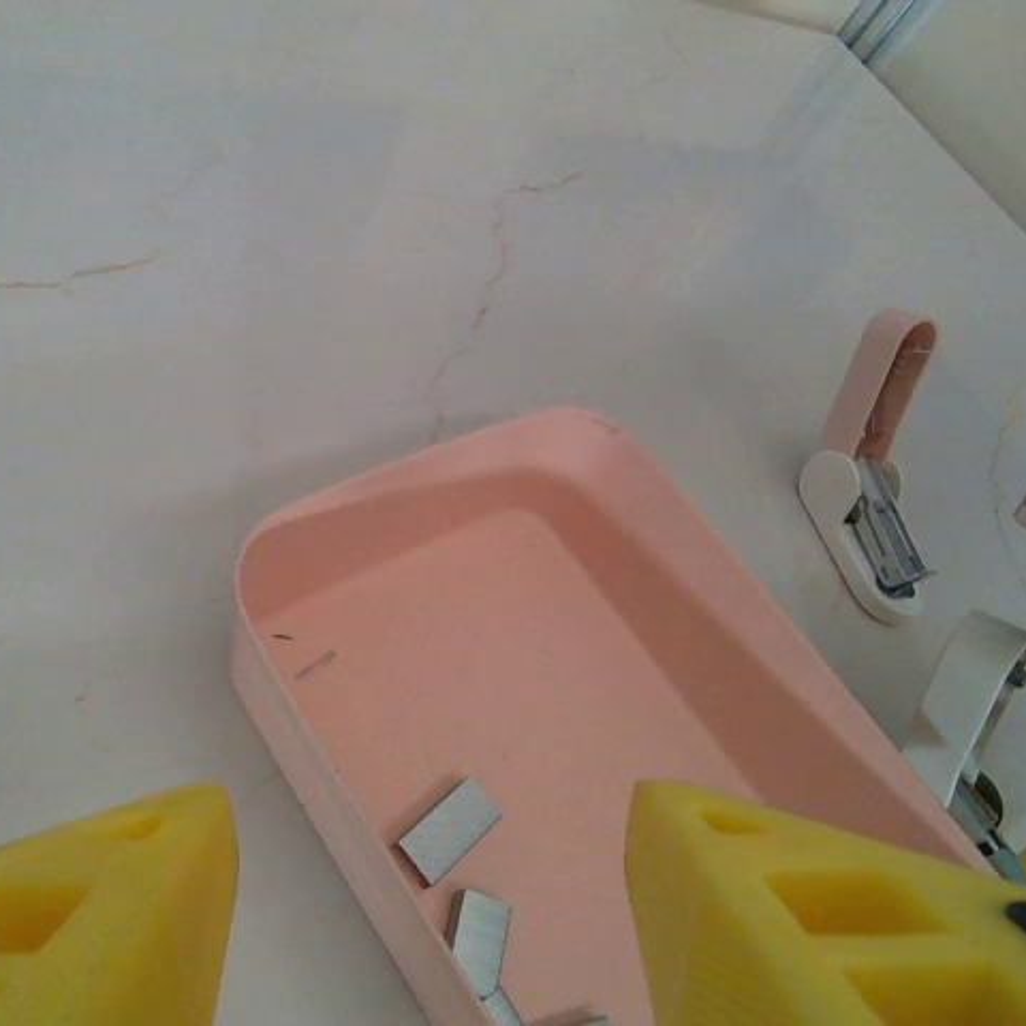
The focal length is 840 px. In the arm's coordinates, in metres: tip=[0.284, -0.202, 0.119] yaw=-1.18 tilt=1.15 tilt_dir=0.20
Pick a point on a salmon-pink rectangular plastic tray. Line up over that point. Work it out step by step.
Salmon-pink rectangular plastic tray: pixel (509, 610)
Going straight down, the gripper lands at: (239, 975)
Error right in the picture: about 0.066 m
Error up in the picture: about 0.098 m
Picture right, in the arm's axes = (cos(yaw), sin(yaw)) = (cos(-1.18), sin(-1.18)) = (0.381, -0.925)
Picture up, in the arm's axes = (-sin(yaw), cos(yaw)) = (0.925, 0.381)
Move = error right * picture right + error up * picture up = 0.066 * (0.381, -0.925) + 0.098 * (0.925, 0.381) = (0.116, -0.024) m
New position = tip + move = (0.284, -0.202) + (0.116, -0.024) = (0.400, -0.226) m
Distance to move = sqrt(0.116^2 + (-0.024)^2) = 0.118 m
Lined up before moving (within 0.02 m)? 0.118 >= 0.02, so no
